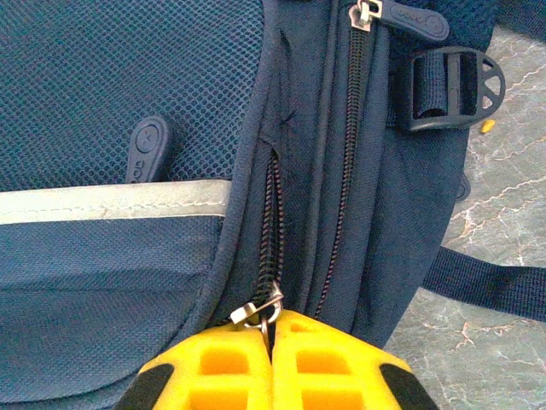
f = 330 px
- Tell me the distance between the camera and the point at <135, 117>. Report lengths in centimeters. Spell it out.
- ten centimetres
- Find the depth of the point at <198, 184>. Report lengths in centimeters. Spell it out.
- nine centimetres
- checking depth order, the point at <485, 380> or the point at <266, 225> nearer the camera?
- the point at <266, 225>
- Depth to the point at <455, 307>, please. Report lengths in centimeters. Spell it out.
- seventeen centimetres
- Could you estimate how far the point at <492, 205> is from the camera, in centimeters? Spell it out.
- seventeen centimetres
